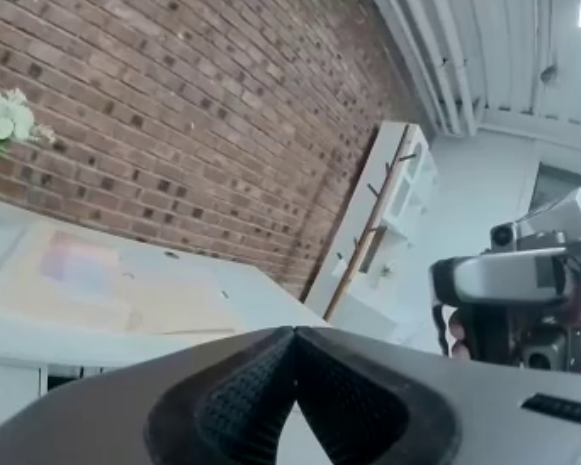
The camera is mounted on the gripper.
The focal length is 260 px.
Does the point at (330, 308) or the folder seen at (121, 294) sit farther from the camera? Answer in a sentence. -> My answer is the point at (330, 308).
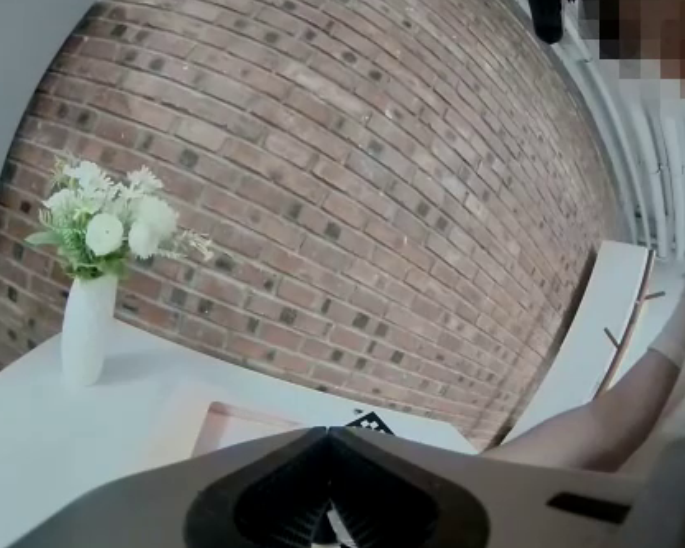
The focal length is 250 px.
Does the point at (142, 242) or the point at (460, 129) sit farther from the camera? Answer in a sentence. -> My answer is the point at (460, 129).
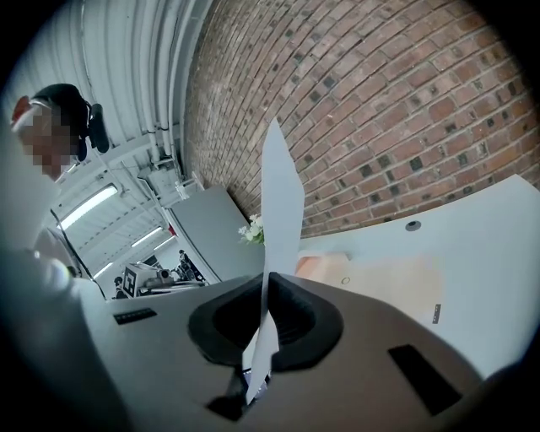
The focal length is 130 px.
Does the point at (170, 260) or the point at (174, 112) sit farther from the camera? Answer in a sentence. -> My answer is the point at (170, 260).
